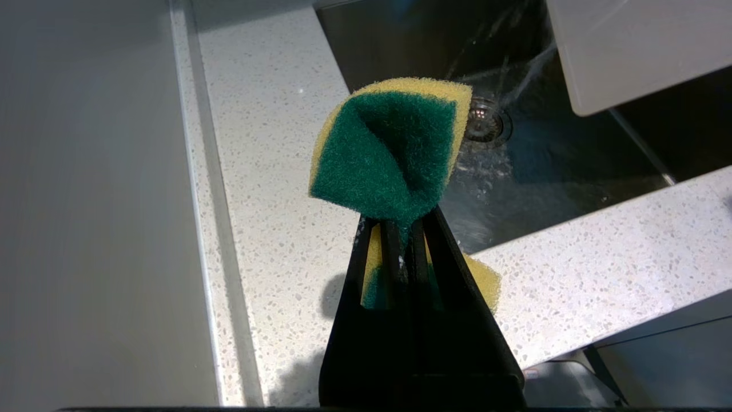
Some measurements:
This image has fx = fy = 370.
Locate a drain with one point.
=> 483,123
